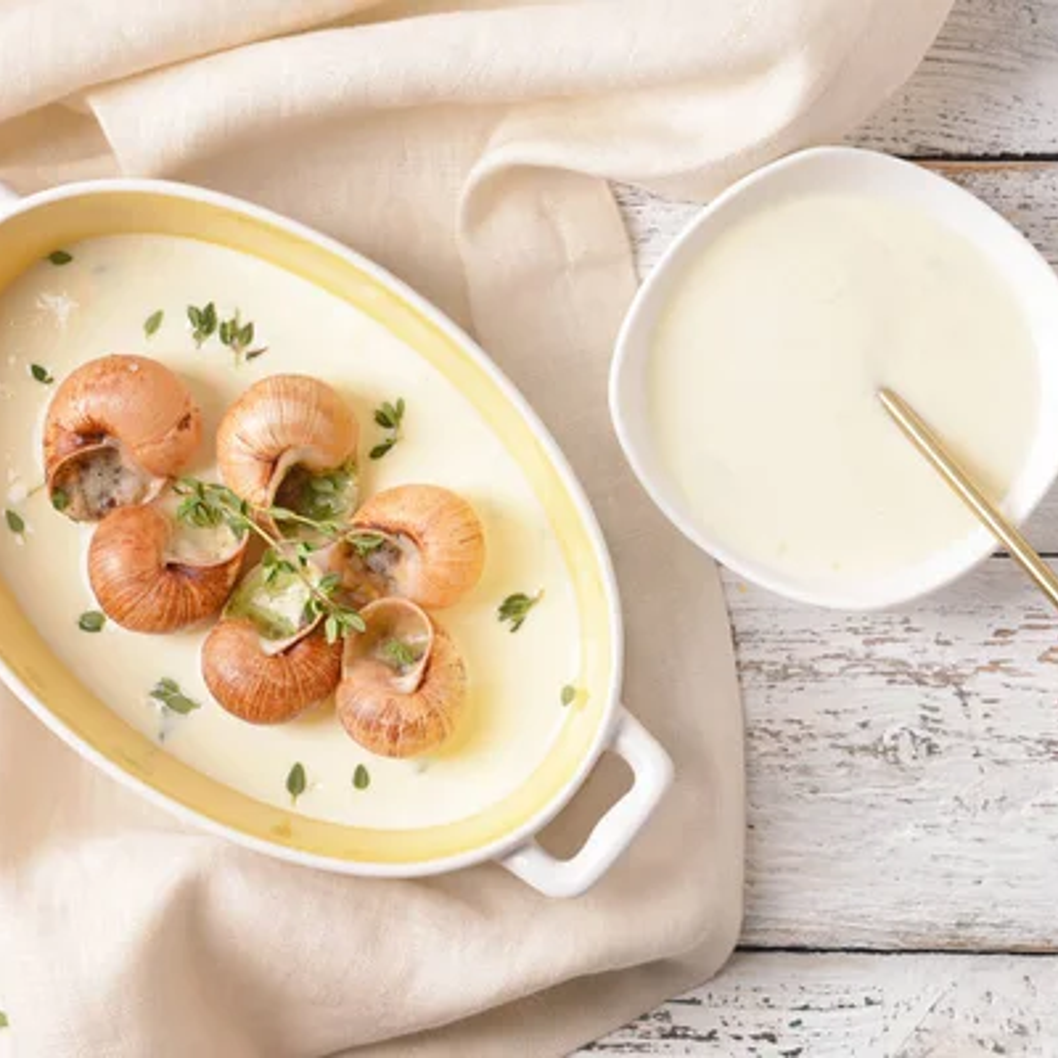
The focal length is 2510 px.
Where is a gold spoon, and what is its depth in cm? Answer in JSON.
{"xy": [1017, 546], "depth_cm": 55.8}
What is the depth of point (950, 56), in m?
0.603
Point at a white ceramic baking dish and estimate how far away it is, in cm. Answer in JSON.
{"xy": [30, 654], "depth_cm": 59.2}
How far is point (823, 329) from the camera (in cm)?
57.1
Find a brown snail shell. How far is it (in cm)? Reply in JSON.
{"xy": [117, 435], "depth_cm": 57.3}
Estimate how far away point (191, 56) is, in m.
0.581
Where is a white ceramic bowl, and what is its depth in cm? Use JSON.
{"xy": [961, 218], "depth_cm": 57.0}
